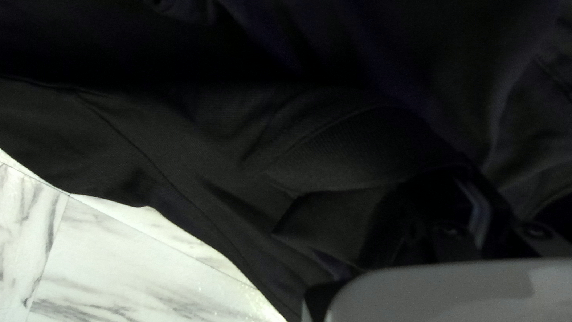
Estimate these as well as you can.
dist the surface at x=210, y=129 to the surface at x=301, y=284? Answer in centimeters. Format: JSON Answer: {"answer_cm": 12.7}
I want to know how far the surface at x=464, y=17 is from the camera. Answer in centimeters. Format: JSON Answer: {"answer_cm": 16.3}
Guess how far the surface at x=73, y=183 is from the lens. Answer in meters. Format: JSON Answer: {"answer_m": 0.238}
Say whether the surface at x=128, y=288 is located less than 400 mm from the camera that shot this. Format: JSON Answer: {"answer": true}
